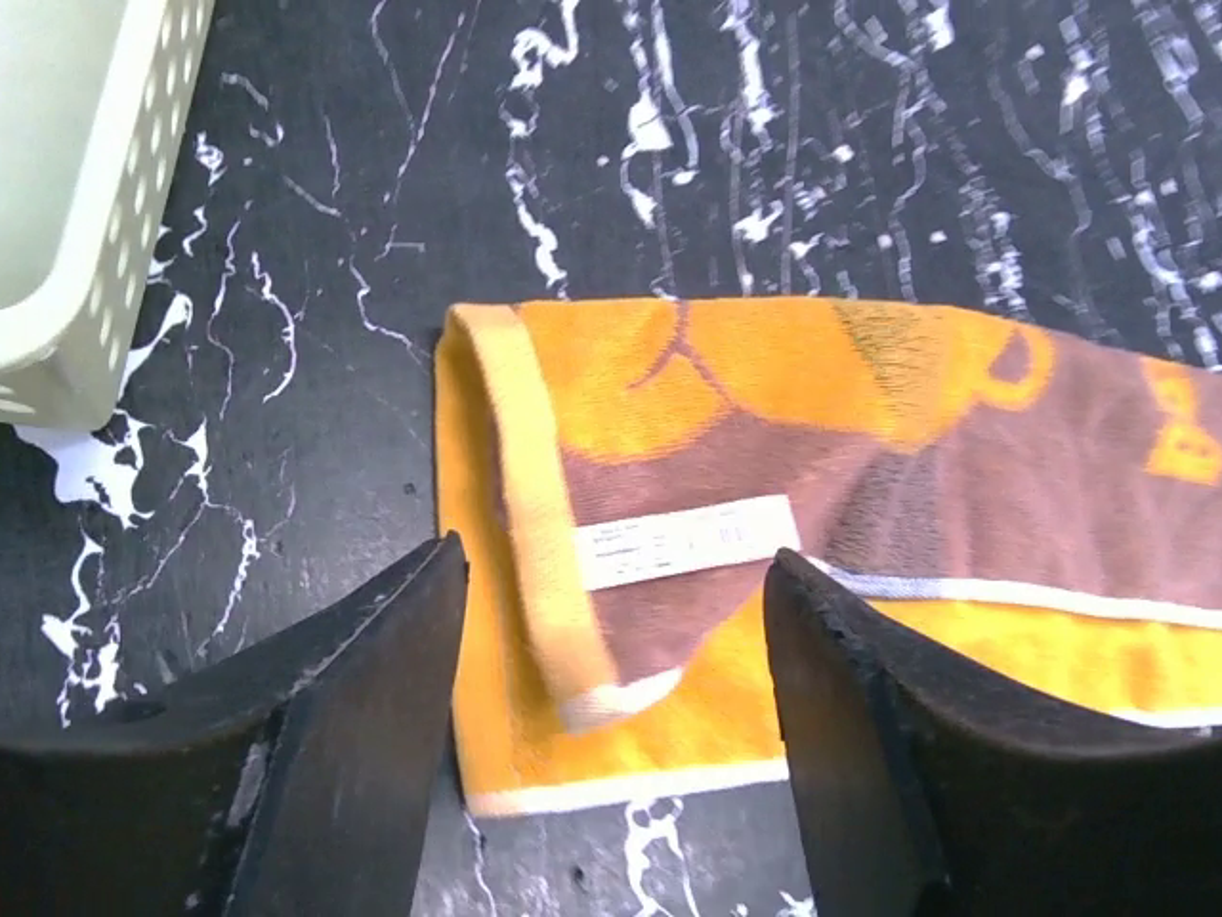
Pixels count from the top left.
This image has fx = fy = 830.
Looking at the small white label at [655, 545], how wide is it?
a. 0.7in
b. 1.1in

a

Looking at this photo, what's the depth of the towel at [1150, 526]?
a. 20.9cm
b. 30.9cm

b

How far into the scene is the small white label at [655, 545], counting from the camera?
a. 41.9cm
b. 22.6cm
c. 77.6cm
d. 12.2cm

b

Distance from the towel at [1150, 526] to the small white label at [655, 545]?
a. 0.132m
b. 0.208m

b

